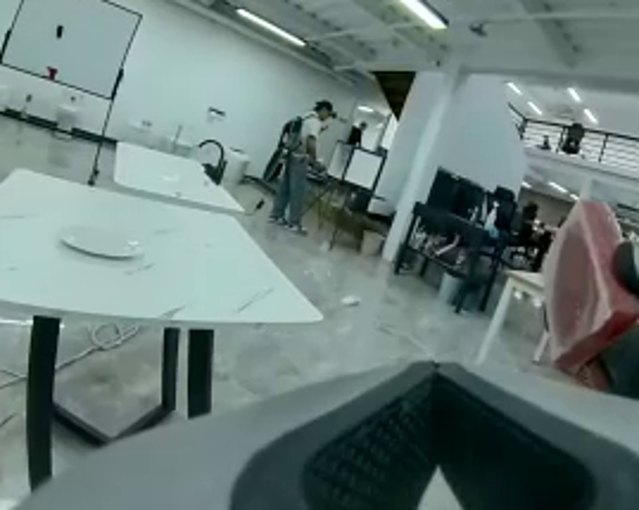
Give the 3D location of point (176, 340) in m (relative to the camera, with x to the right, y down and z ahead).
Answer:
(-0.482, 0.292, 1.252)

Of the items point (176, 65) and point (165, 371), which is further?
point (176, 65)

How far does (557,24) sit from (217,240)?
11.017 ft

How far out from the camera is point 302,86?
5657 mm

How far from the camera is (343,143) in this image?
4187 millimetres

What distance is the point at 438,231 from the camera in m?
4.06

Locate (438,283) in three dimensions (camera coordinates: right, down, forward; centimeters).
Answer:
(138.3, 37.2, 413.0)

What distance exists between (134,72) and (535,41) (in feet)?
18.34

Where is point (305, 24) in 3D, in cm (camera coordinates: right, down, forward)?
(-39.1, -343.9, 482.4)

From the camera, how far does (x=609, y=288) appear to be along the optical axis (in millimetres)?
113

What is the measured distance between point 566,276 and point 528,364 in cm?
292.8

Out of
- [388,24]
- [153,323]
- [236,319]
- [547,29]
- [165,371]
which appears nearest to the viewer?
[153,323]

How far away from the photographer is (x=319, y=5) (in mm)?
4338

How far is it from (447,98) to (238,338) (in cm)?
366.3

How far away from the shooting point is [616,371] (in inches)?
5.98

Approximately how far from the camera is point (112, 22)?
313.8 centimetres

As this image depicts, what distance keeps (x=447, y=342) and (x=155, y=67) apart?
5.54 meters

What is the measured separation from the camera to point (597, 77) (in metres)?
2.39

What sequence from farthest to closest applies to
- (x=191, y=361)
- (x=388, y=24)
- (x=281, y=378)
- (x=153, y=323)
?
(x=388, y=24) > (x=281, y=378) > (x=191, y=361) > (x=153, y=323)

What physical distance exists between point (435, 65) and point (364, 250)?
9.121ft

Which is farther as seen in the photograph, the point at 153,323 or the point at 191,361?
the point at 191,361

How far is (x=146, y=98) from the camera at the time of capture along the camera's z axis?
17.237ft

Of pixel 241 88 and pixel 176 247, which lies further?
pixel 241 88
